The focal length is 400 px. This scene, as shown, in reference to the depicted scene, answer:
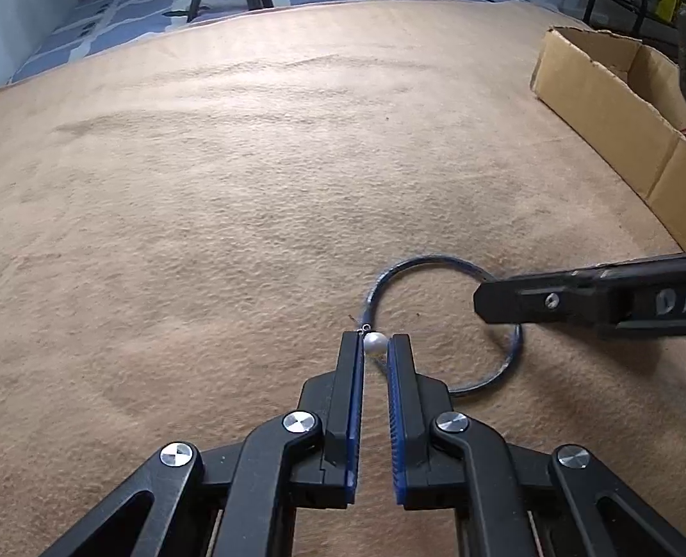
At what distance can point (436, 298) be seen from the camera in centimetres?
17.2

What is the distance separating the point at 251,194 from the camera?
0.208 m

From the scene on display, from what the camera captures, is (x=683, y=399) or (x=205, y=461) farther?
(x=683, y=399)

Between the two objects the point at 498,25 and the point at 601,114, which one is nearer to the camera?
the point at 601,114

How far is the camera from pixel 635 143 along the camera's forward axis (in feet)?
0.657

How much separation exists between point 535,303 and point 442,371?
0.046 meters

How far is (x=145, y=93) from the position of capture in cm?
27.6

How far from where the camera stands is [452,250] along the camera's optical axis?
18.8 cm

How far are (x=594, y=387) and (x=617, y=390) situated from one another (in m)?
0.013

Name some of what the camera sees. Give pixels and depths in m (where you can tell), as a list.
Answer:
- long open cardboard box (608, 110): 0.213 m
- dark blue bangle (512, 355)
- bed (166, 200): 0.205 m

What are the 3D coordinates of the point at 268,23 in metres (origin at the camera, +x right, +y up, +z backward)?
(-0.087, 0.274, -0.360)

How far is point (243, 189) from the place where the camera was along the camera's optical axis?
0.690 ft

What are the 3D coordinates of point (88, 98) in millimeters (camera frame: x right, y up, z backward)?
(-236, 155, -277)

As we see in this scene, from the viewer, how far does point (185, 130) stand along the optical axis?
0.243m

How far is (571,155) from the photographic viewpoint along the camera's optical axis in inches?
9.45

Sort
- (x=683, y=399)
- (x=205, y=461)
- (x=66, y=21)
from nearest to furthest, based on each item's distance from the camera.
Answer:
(x=205, y=461)
(x=683, y=399)
(x=66, y=21)

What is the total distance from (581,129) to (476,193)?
0.427 ft

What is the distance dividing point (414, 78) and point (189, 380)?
27.6 centimetres
